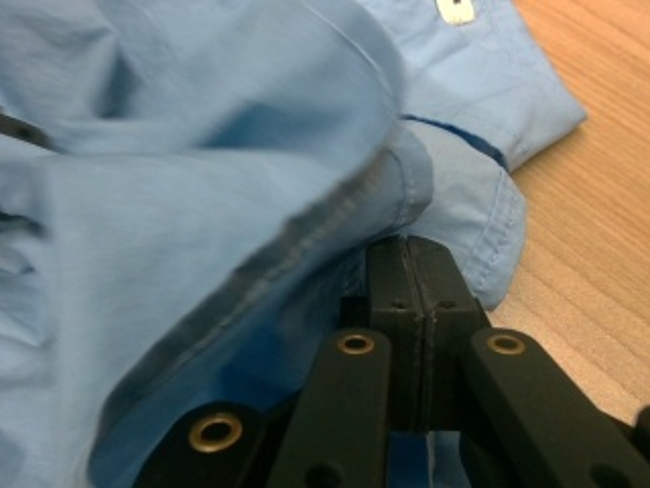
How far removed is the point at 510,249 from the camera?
0.103 m

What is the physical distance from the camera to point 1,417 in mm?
104

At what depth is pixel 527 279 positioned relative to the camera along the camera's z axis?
0.122 metres

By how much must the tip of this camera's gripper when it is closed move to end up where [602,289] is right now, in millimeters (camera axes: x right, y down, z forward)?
(60, 5, 7)

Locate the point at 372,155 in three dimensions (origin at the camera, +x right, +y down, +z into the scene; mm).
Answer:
(11, -20, 100)

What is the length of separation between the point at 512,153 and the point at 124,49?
144 millimetres

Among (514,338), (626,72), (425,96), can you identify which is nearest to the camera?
(514,338)

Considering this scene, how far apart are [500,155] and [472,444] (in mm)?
73

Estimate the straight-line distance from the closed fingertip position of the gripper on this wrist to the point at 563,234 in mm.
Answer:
55

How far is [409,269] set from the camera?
0.090 metres

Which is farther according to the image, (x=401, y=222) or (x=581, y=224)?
(x=581, y=224)

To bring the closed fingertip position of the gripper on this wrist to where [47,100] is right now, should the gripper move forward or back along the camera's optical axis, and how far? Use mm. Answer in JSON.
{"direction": "forward", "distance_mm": 47}

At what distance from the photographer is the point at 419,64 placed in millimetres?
129

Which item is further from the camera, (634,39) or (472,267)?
(634,39)

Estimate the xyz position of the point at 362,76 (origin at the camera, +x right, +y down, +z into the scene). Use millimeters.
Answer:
(10, -43, 113)

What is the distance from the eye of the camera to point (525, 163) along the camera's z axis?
0.134m

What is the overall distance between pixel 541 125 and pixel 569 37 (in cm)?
6.2

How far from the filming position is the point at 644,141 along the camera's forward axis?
0.434 feet

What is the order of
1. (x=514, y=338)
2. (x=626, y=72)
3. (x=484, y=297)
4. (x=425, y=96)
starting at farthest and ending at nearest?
(x=626, y=72)
(x=425, y=96)
(x=484, y=297)
(x=514, y=338)

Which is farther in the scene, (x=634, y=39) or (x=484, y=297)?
(x=634, y=39)

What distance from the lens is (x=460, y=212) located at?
0.344 feet

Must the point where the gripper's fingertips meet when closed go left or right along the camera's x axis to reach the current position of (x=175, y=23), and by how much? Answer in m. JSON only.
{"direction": "left", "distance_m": 0.075}

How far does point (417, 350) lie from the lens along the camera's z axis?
7.7 centimetres

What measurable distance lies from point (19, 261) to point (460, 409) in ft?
0.368

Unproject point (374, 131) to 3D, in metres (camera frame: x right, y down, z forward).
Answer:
(0.012, -0.027, 0.103)

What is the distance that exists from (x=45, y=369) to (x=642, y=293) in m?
0.154

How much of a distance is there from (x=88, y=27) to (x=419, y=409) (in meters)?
0.179
